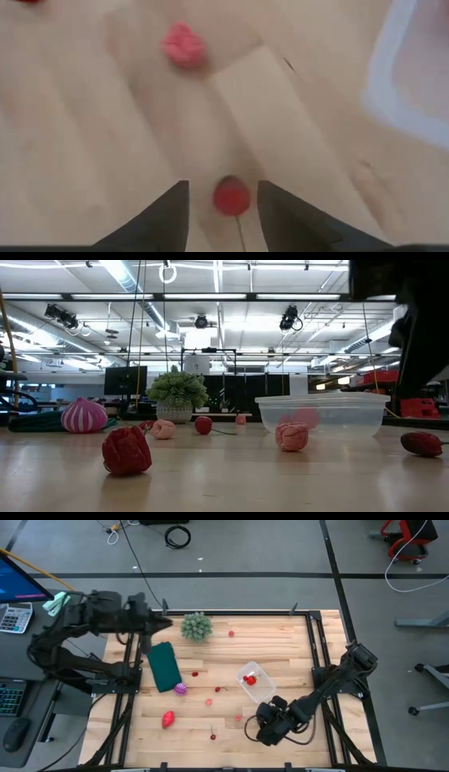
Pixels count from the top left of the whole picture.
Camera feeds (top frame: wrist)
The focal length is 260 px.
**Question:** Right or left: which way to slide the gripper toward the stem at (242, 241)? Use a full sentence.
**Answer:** The stem at (242, 241) lies to the gripper's right.

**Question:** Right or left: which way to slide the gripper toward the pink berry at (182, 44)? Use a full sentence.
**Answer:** The pink berry at (182, 44) is positioned to the gripper's left.

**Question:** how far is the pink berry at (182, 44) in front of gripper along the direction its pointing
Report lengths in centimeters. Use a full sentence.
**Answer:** Ignoring sideways offset, the pink berry at (182, 44) is ahead of the fingertips along the gripper's axis by 6.6 cm.

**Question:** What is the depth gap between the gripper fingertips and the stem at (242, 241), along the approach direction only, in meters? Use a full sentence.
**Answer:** The approach-axis offset between the TCP and the stem at (242, 241) is 0.033 m.

